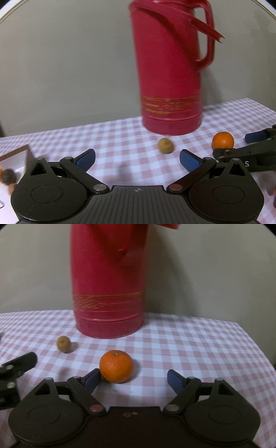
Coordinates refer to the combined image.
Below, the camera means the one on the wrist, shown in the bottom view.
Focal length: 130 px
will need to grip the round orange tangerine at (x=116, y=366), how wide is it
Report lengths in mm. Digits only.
37
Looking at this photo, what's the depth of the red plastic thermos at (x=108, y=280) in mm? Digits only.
171
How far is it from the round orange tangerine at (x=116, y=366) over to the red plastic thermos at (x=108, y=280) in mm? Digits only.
124
